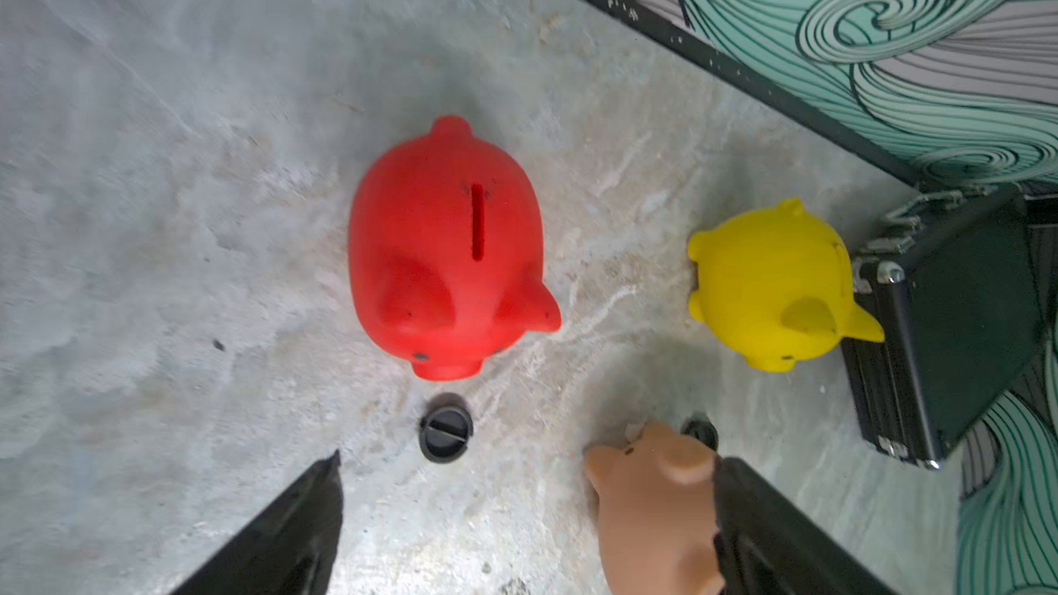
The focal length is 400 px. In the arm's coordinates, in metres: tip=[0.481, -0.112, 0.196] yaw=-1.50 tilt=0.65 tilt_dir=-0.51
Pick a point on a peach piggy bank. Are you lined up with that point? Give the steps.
Peach piggy bank: pixel (650, 480)
Going straight down, the gripper lands at: (443, 372)
Offset right in the image ≈ 0.137 m
Offset up in the image ≈ -0.081 m
Image right, in the arm's axes = (cos(yaw), sin(yaw)) = (cos(-1.50), sin(-1.50)) = (0.071, -0.997)
Image up, in the arm's axes = (-sin(yaw), cos(yaw)) = (0.997, 0.071)
Move = offset right × image right + offset up × image up = 0.137 × (0.071, -0.997) + (-0.081) × (0.997, 0.071) = (-0.071, -0.142) m
Target = tip + move = (0.481, -0.112) + (-0.071, -0.142) = (0.410, -0.254) m
Length of the move = √((-0.071)² + (-0.142)²) = 0.159 m
Lined up (within 0.02 m)? 0.159 ≥ 0.02, so no
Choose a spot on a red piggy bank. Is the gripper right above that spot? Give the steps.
Red piggy bank: pixel (445, 223)
Going straight down, the gripper lands at: (443, 372)
Offset right in the image ≈ -0.002 m
Offset up in the image ≈ 0.065 m
Image right, in the arm's axes = (cos(yaw), sin(yaw)) = (cos(-1.50), sin(-1.50)) = (0.071, -0.997)
Image up, in the arm's axes = (-sin(yaw), cos(yaw)) = (0.997, 0.071)
Move = offset right × image right + offset up × image up = -0.002 × (0.071, -0.997) + 0.065 × (0.997, 0.071) = (0.065, 0.007) m
Target = tip + move = (0.481, -0.112) + (0.065, 0.007) = (0.546, -0.105) m
Length of the move = √(0.065² + 0.007²) = 0.065 m
Lined up (within 0.02 m)? 0.065 ≥ 0.02, so no
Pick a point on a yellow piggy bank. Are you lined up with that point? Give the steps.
Yellow piggy bank: pixel (772, 300)
Going straight down, the gripper lands at: (443, 372)
Offset right in the image ≈ 0.229 m
Offset up in the image ≈ 0.026 m
Image right, in the arm's axes = (cos(yaw), sin(yaw)) = (cos(-1.50), sin(-1.50)) = (0.071, -0.997)
Image up, in the arm's axes = (-sin(yaw), cos(yaw)) = (0.997, 0.071)
Move = offset right × image right + offset up × image up = 0.229 × (0.071, -0.997) + 0.026 × (0.997, 0.071) = (0.042, -0.226) m
Target = tip + move = (0.481, -0.112) + (0.042, -0.226) = (0.523, -0.338) m
Length of the move = √(0.042² + (-0.226)²) = 0.230 m
Lined up (within 0.02 m)? 0.230 ≥ 0.02, so no
